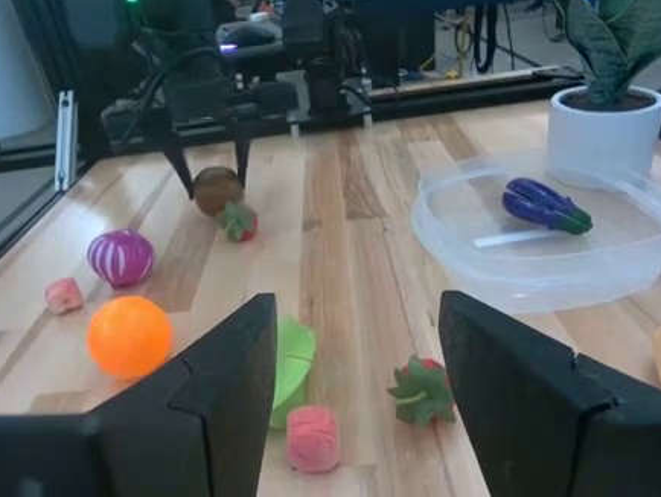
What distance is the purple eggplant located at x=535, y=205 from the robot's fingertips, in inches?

The distance separating the purple eggplant located at x=535, y=205 from the fingertips is 13.4 inches.

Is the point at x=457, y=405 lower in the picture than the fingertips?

Yes.

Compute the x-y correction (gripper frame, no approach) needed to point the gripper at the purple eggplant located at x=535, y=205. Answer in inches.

The in-plane displacement from the gripper axis to the purple eggplant located at x=535, y=205 amounts to 6.7 inches to the right and 2.7 inches down.

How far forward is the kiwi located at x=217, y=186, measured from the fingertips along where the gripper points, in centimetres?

The fingertips would draw even with the kiwi located at x=217, y=186 after a forward move of 38.0 centimetres.

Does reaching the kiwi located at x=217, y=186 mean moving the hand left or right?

Horizontally, the kiwi located at x=217, y=186 is offset from the gripper to the left.

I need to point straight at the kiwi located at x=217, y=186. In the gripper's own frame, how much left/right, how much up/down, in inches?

The sideways and vertical offset from the gripper's axis to the kiwi located at x=217, y=186 is 4.2 inches to the left and 3.2 inches down.

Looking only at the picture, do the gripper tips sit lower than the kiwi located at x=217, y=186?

Yes.

